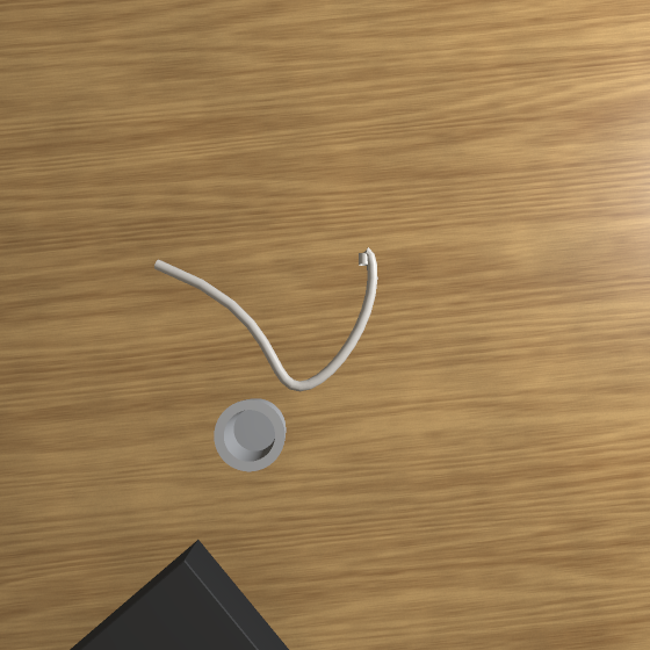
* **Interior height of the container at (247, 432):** 1in
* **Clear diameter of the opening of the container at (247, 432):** 1in
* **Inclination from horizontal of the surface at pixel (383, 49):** 0°
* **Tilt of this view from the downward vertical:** 3°
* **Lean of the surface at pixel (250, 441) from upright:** 89°
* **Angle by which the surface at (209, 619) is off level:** 0°
